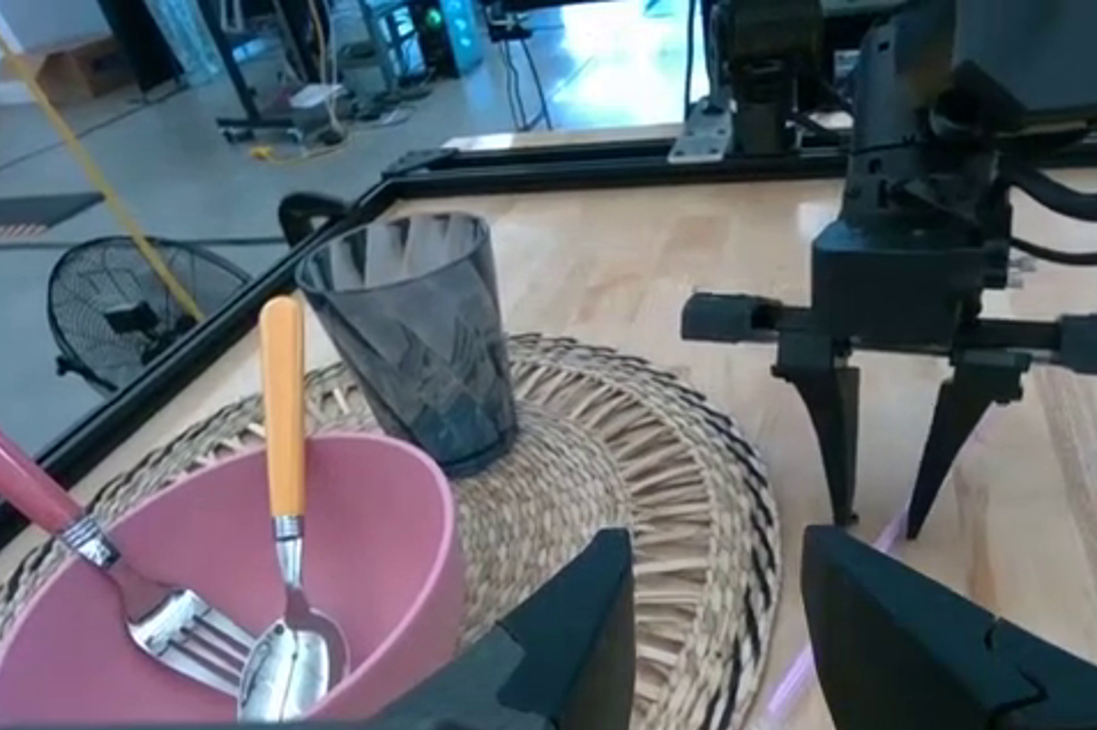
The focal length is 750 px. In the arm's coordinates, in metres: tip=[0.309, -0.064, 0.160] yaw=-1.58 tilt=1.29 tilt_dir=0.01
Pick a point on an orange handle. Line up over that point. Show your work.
Orange handle: at (282, 318)
Going straight down, the gripper lands: below the image
Offset right in the image: about -0.167 m
Offset up in the image: about 0.198 m
Image right, in the arm's axes = (cos(yaw), sin(yaw)) = (cos(-1.58), sin(-1.58)) = (-0.009, -1.000)
Image up, in the arm's axes = (-sin(yaw), cos(yaw)) = (1.000, -0.009)
Move = offset right * image right + offset up * image up = -0.167 * (-0.009, -1.000) + 0.198 * (1.000, -0.009) = (0.200, 0.165) m
Target = tip + move = (0.309, -0.064) + (0.200, 0.165) = (0.509, 0.101) m
Length of the move = sqrt(0.200^2 + 0.165^2) = 0.259 m
Lined up before the move (within 0.02 m)? 0.259 >= 0.02, so no
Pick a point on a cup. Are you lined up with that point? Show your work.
Cup: at (399, 289)
Going straight down, the gripper lands: below the image
Offset right in the image: about -0.118 m
Offset up in the image: about 0.210 m
Image right, in the arm's axes = (cos(yaw), sin(yaw)) = (cos(-1.58), sin(-1.58)) = (-0.009, -1.000)
Image up, in the arm's axes = (-sin(yaw), cos(yaw)) = (1.000, -0.009)
Move = offset right * image right + offset up * image up = -0.118 * (-0.009, -1.000) + 0.210 * (1.000, -0.009) = (0.211, 0.116) m
Target = tip + move = (0.309, -0.064) + (0.211, 0.116) = (0.520, 0.052) m
Length of the move = sqrt(0.211^2 + 0.116^2) = 0.241 m
Lined up (within 0.02 m)? 0.241 >= 0.02, so no
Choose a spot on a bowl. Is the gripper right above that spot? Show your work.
Bowl: at (72, 678)
Going straight down, the gripper lands: below the image
Offset right in the image: about -0.218 m
Offset up in the image: about 0.075 m
Image right, in the arm's axes = (cos(yaw), sin(yaw)) = (cos(-1.58), sin(-1.58)) = (-0.009, -1.000)
Image up, in the arm's axes = (-sin(yaw), cos(yaw)) = (1.000, -0.009)
Move = offset right * image right + offset up * image up = -0.218 * (-0.009, -1.000) + 0.075 * (1.000, -0.009) = (0.077, 0.217) m
Target = tip + move = (0.309, -0.064) + (0.077, 0.217) = (0.386, 0.153) m
Length of the move = sqrt(0.077^2 + 0.217^2) = 0.230 m
Lined up (within 0.02 m)? 0.230 >= 0.02, so no
